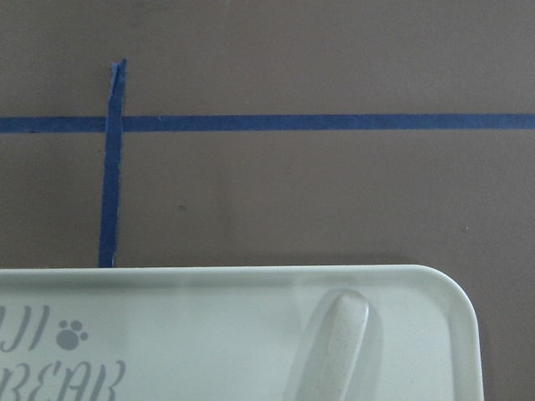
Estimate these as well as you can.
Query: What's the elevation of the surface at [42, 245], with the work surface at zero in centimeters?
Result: 0.0 cm
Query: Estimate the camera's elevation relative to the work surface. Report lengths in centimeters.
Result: 22.2 cm
